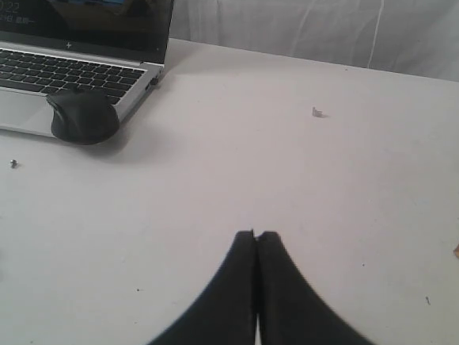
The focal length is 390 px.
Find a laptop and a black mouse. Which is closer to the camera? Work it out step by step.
Laptop: pixel (75, 58), depth ≈ 56.3 cm
Black mouse: pixel (83, 116), depth ≈ 40.8 cm
Compare the depths: 40.8 < 56.3
Answer: black mouse
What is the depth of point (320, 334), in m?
0.067
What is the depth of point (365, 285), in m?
0.321
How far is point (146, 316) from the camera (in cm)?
28.1
